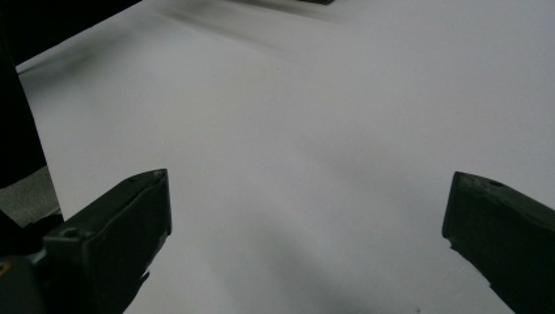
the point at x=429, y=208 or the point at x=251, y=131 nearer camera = The point at x=429, y=208.
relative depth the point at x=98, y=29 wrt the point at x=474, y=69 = 28.2 cm.
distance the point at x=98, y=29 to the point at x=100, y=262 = 55.3 cm.
